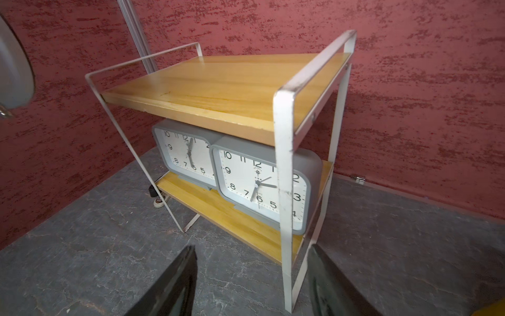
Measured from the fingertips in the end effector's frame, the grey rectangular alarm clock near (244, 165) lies 0.8 cm to the left, 3.3 cm down and 14.9 cm forward.
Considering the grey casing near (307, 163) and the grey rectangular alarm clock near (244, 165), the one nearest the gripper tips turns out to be the grey casing.
